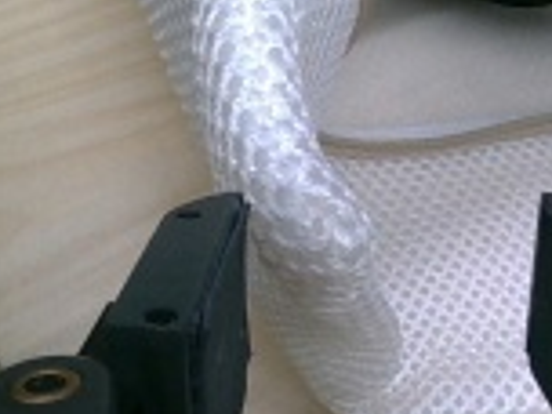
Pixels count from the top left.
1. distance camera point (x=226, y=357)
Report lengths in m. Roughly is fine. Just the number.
0.09
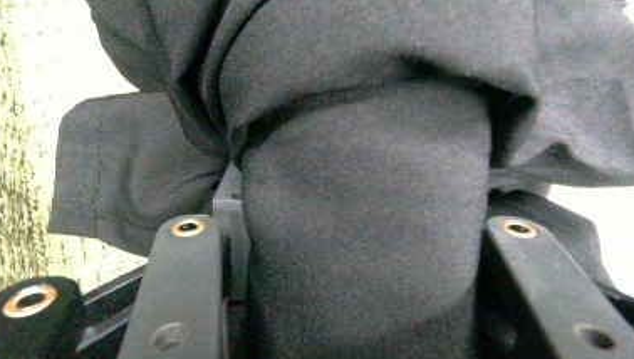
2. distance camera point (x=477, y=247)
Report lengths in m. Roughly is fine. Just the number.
0.07
